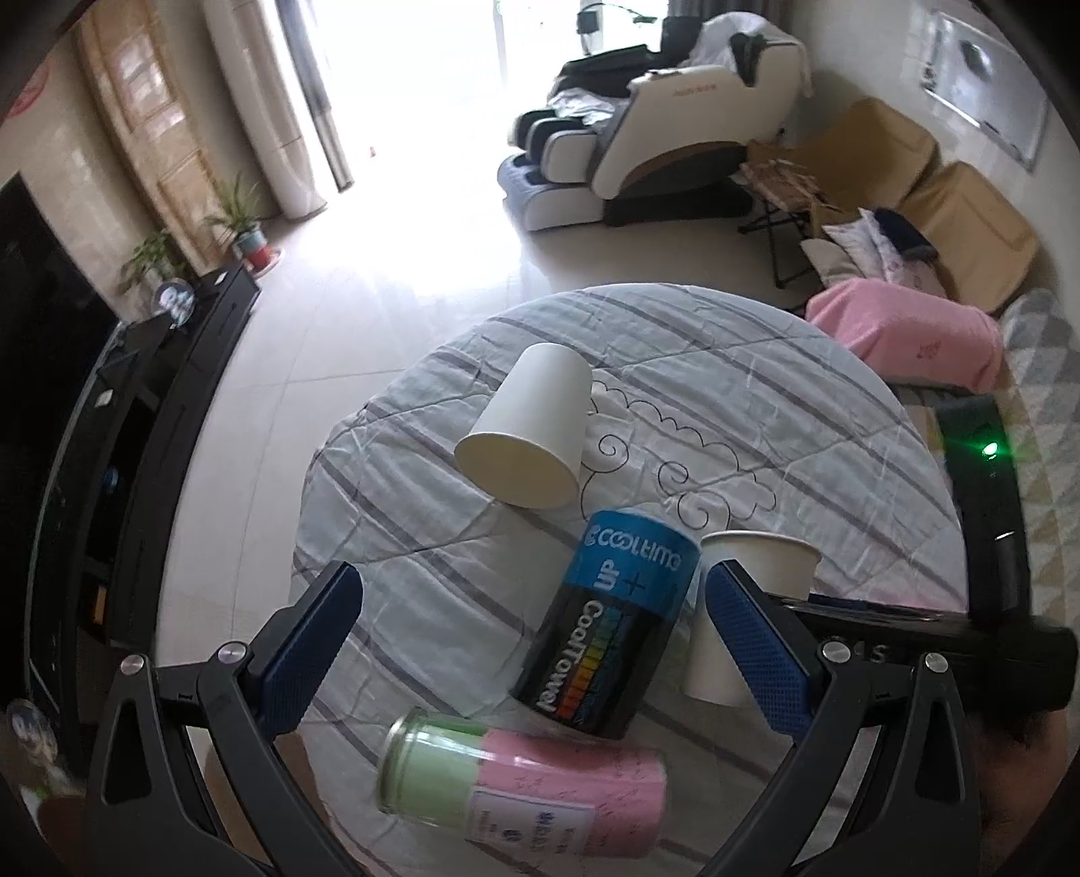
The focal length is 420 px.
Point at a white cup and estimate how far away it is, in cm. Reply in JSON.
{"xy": [523, 448], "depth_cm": 21.2}
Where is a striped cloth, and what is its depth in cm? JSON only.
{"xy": [729, 415], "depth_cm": 28.3}
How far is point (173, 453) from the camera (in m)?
1.05
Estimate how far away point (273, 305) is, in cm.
150.6
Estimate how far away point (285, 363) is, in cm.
132.3
